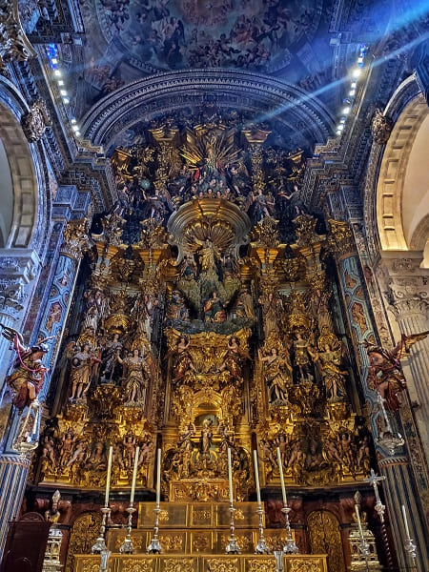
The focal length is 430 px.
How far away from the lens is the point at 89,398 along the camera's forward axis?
9836 millimetres

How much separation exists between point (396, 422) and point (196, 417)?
4544mm

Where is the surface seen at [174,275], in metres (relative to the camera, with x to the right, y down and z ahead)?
(-1.20, -0.30, 12.88)

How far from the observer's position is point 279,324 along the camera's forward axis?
11.2 metres

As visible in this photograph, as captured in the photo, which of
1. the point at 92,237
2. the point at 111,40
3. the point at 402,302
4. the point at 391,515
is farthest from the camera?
the point at 111,40

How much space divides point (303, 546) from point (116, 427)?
15.0 ft

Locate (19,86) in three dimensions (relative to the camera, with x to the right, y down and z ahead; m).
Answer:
(-4.31, -4.42, 9.41)

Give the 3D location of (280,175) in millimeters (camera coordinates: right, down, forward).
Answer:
(2321, -3858, 14906)

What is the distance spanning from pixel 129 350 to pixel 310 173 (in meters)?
7.40

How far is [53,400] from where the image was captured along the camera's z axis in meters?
9.48

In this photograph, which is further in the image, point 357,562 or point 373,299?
point 373,299

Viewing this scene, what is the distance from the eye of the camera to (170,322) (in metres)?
11.5

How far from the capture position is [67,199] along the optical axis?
11.5 metres

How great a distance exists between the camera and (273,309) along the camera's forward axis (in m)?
11.4

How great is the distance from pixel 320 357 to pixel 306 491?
2.86 m

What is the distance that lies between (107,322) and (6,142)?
488cm

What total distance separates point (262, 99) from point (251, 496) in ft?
43.6

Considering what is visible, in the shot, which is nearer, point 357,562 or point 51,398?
point 357,562

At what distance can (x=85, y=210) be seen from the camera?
11.7 m

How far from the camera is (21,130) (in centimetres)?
950

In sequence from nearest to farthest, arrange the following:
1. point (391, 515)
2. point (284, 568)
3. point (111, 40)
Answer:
point (284, 568) → point (391, 515) → point (111, 40)

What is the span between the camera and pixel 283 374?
992 centimetres
